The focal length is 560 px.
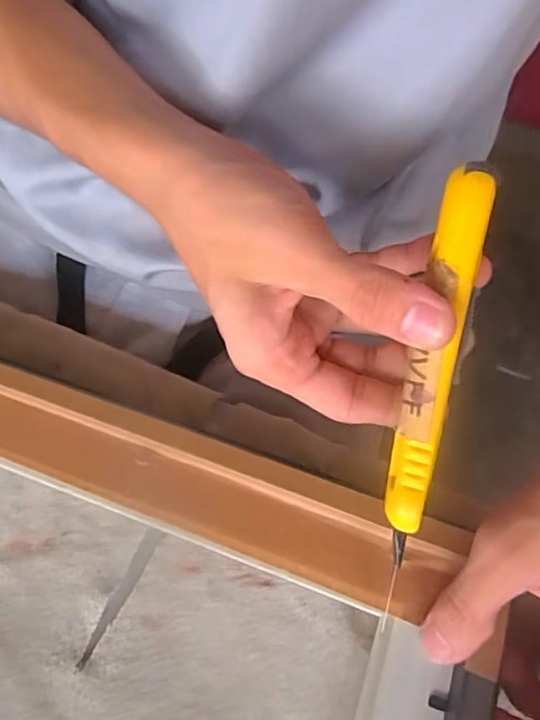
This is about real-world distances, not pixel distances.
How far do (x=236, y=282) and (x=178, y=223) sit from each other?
31 millimetres

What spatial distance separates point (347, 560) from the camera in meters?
0.233

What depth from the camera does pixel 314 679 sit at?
0.231 m

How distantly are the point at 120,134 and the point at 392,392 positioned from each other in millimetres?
140

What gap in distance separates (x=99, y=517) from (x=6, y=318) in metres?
0.129

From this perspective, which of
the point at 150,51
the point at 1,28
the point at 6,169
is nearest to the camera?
the point at 1,28

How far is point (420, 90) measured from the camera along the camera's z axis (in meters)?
0.216

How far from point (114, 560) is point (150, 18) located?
24.3cm

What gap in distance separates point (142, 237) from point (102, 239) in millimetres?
24

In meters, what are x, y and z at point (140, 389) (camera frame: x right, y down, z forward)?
(-0.068, 0.016, 0.296)

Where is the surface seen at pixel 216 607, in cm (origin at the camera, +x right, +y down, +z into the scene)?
(-2.4, 10.8, 24.5)

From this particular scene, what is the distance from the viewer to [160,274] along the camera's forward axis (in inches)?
11.77

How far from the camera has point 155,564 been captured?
0.254 metres

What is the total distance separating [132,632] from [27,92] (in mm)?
232

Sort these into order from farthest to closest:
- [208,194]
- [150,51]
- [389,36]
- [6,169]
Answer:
[6,169] → [150,51] → [389,36] → [208,194]

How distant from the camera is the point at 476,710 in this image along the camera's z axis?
7.86 inches

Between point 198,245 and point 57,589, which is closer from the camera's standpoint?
point 198,245

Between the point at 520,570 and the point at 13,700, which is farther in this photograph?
the point at 13,700

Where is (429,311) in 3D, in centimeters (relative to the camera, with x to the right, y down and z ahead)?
(5.0, -1.5, 17.6)

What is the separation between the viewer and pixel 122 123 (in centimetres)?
20.5

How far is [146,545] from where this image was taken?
257mm

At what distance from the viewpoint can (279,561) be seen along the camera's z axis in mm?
236

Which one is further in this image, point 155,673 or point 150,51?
point 150,51
